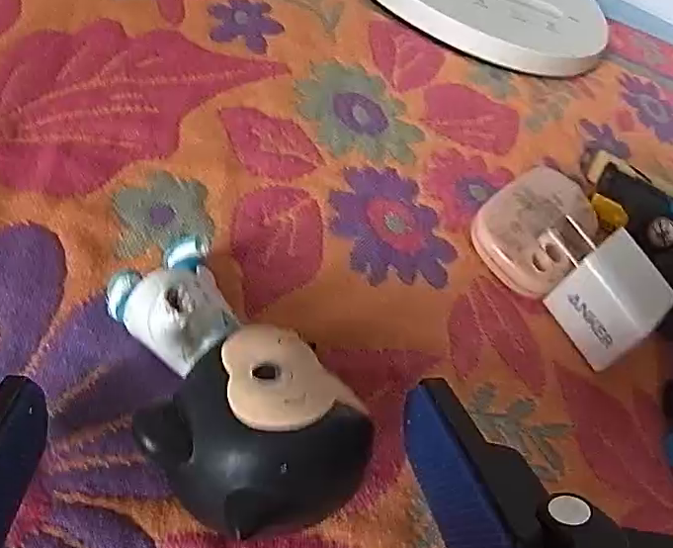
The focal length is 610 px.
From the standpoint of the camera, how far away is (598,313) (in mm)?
161

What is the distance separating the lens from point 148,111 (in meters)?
0.174

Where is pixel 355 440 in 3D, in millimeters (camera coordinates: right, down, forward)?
(4, 29, 105)

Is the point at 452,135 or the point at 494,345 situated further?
the point at 452,135

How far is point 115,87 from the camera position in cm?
17.6

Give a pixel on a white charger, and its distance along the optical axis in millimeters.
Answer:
(613, 304), 156 millimeters

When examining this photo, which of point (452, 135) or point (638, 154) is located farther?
point (638, 154)

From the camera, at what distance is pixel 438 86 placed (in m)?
0.229

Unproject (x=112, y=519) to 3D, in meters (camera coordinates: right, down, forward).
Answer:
(-0.043, 0.051, 0.110)

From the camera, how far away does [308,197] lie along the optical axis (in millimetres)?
175

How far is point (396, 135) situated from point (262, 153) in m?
0.051

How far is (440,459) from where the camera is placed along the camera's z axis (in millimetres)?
101

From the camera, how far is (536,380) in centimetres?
16.2

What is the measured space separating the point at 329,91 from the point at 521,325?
10.2cm

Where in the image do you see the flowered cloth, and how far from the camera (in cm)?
[49,101], 16.4 cm

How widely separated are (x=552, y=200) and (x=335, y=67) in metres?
0.092

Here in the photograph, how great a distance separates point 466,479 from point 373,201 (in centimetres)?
10.7

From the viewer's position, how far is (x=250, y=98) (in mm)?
192

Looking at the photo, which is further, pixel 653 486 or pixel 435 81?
pixel 435 81
